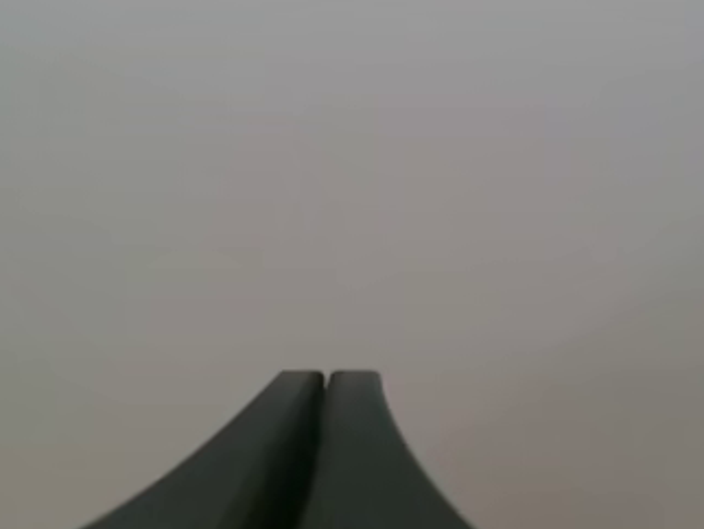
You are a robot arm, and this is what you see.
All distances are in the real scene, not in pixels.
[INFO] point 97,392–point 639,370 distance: 31.4 centimeters
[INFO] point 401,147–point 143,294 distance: 16.7 centimeters
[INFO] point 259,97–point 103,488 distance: 24.6 centimeters
